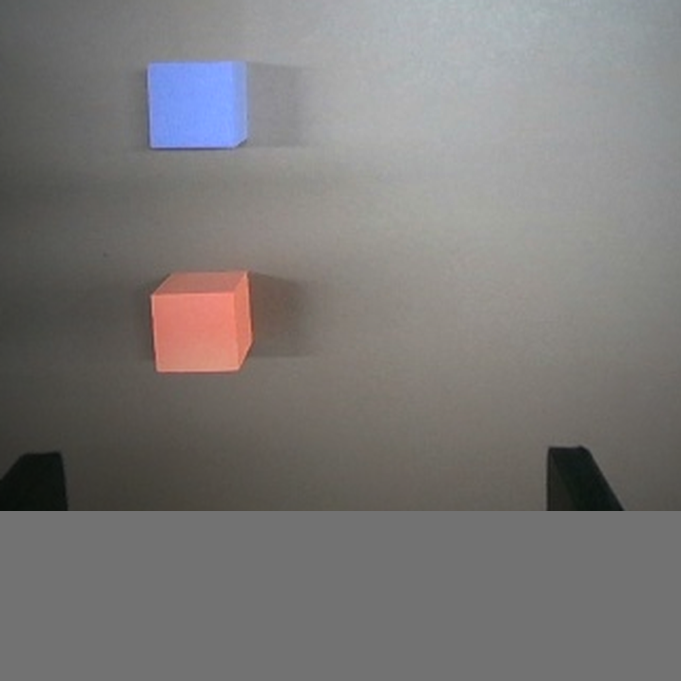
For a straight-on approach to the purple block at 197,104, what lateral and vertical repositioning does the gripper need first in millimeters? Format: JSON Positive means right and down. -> {"right_mm": -100, "down_mm": -55}
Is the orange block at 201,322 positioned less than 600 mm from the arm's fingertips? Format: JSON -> {"answer": true}
